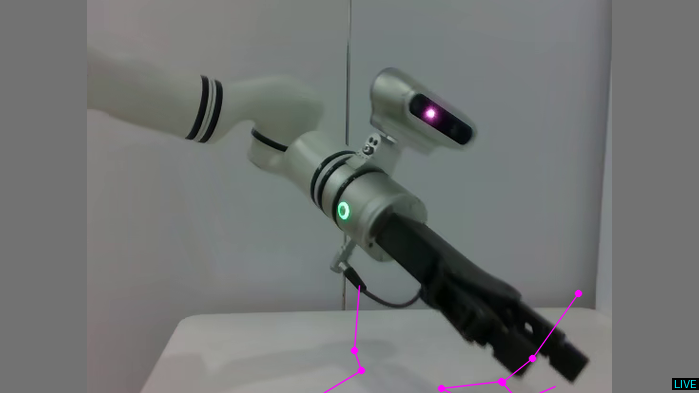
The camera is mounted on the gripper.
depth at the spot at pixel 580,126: 803 millimeters
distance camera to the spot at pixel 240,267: 769 millimeters
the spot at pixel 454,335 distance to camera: 729 millimeters
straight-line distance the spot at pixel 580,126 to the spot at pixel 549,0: 176 millimeters
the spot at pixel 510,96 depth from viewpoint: 781 millimeters
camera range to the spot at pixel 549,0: 770 millimeters
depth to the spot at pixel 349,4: 732 millimeters
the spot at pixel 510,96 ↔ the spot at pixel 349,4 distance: 248 millimeters
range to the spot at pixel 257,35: 724 millimeters
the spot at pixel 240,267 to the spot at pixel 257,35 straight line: 300 millimeters
